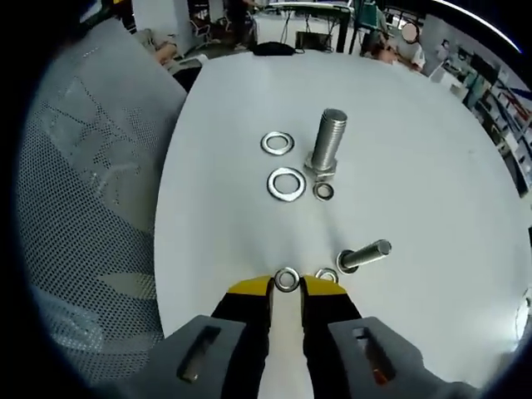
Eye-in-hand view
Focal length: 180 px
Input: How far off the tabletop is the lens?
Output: 13.9 centimeters
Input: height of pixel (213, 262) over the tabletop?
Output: 0.0 centimeters
